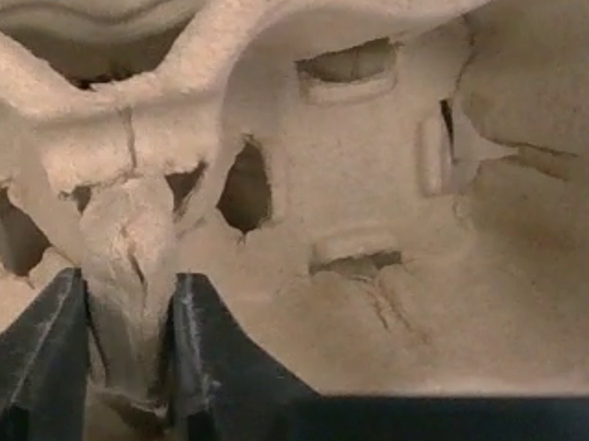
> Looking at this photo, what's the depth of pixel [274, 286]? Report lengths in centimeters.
Pixel [274, 286] is at a depth of 17.5 cm.
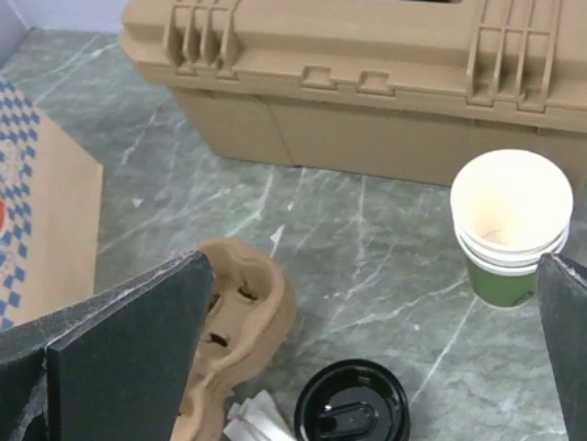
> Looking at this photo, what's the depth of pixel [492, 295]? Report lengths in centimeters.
Pixel [492, 295] is at a depth of 47.6 cm.
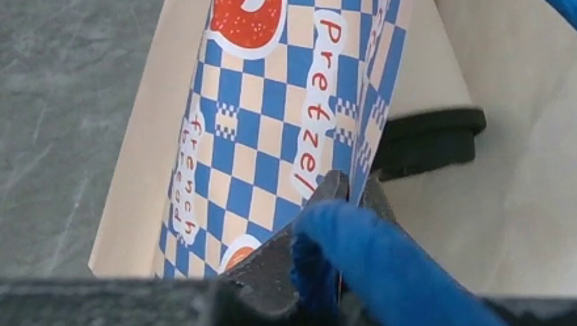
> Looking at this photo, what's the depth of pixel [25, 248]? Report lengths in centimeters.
Pixel [25, 248] is at a depth of 45.2 cm.
